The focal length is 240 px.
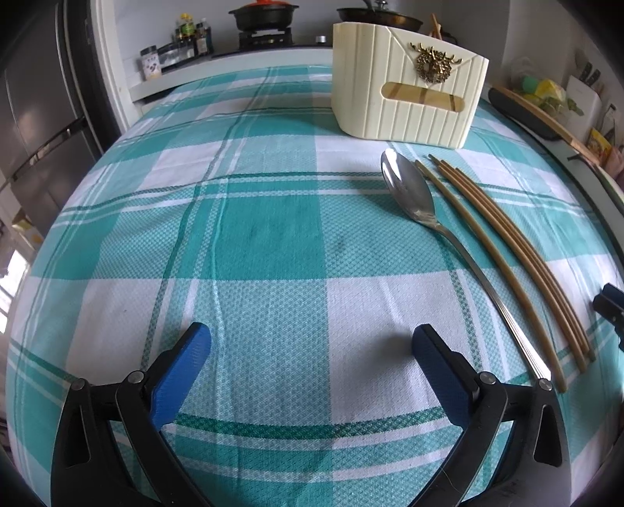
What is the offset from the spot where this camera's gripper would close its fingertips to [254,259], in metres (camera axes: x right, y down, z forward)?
(-0.032, -0.034, 0.006)

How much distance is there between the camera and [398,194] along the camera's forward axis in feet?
0.501

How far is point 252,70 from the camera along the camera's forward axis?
0.463 metres

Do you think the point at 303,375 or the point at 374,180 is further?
the point at 374,180

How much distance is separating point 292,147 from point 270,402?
0.208 m

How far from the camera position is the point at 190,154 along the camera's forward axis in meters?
0.214

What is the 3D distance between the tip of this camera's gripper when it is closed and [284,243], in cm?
4.9

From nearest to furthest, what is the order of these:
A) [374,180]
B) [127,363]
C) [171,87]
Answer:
[127,363], [374,180], [171,87]

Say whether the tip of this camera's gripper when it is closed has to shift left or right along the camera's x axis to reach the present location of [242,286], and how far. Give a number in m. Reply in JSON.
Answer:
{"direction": "left", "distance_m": 0.036}

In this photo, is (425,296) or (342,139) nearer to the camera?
(425,296)

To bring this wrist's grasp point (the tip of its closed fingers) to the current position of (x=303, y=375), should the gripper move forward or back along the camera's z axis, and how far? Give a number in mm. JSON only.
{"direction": "back", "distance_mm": 31}

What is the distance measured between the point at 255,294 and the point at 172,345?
0.176 ft

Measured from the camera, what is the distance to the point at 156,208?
6.54 inches

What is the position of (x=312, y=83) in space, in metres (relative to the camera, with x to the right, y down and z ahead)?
(0.005, -0.336, 0.374)

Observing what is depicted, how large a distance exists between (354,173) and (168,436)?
0.215 meters

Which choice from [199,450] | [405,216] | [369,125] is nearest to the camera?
[199,450]

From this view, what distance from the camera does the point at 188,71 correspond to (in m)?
0.440

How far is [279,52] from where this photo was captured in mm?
444

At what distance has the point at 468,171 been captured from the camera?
0.661 ft

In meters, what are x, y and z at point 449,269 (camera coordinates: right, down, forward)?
(0.085, 0.007, 0.131)

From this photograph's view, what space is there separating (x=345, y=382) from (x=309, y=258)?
0.070 metres

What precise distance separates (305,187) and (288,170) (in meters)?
0.028

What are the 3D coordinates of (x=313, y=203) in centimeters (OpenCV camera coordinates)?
(0.2, -3.8, 16.4)

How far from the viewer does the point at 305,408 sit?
3.57 inches

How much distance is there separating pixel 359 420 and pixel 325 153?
8.08 inches

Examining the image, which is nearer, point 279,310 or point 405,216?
point 279,310

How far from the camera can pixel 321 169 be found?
0.189m
